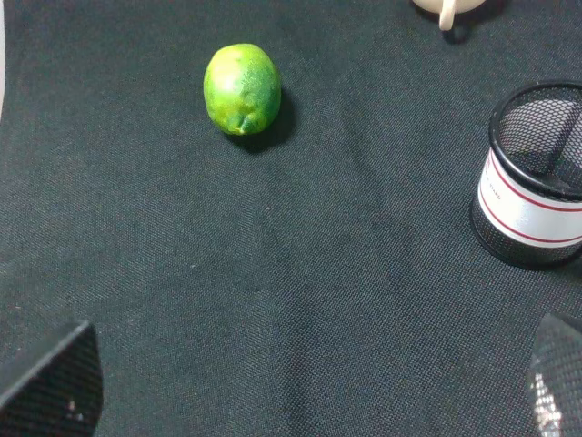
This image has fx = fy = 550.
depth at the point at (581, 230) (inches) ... 13.3
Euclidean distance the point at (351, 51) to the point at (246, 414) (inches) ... 13.2
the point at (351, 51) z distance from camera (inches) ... 20.3
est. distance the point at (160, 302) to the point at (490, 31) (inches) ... 14.9
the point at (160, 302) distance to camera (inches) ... 15.5
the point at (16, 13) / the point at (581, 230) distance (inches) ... 22.7
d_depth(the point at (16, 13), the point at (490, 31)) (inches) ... 3.1
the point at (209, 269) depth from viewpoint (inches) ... 15.9
